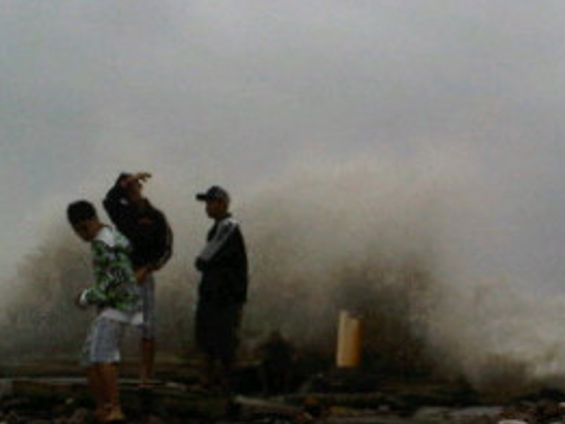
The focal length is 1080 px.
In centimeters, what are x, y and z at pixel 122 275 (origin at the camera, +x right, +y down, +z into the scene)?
(-125, 51, 875)

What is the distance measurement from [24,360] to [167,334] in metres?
5.91

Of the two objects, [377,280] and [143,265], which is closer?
[143,265]

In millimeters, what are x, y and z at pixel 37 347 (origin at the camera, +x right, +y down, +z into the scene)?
(-5081, 2846, 23374)

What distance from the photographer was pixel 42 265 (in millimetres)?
26667

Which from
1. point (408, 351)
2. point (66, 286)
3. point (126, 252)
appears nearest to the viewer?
point (126, 252)

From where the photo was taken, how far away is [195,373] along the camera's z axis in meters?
13.7

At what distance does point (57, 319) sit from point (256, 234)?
254 inches

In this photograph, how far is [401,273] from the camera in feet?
66.8

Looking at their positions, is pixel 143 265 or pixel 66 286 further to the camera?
pixel 66 286

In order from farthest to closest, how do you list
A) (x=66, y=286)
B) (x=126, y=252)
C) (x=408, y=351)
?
(x=66, y=286) > (x=408, y=351) > (x=126, y=252)

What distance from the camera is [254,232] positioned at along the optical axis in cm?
2208

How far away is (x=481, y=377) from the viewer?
59.2 feet

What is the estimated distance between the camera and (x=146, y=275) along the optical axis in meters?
10.1

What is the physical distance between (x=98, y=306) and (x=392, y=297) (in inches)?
474

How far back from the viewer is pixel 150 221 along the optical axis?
10238 mm

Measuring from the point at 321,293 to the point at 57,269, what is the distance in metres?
8.40

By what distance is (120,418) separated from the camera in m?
8.79

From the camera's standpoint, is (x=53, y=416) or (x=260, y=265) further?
(x=260, y=265)

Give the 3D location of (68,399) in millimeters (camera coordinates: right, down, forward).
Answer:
(-1909, 1688, 9991)

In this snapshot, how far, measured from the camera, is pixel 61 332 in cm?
2549

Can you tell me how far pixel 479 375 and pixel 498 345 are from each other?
3.93 feet

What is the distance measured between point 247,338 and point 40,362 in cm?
445
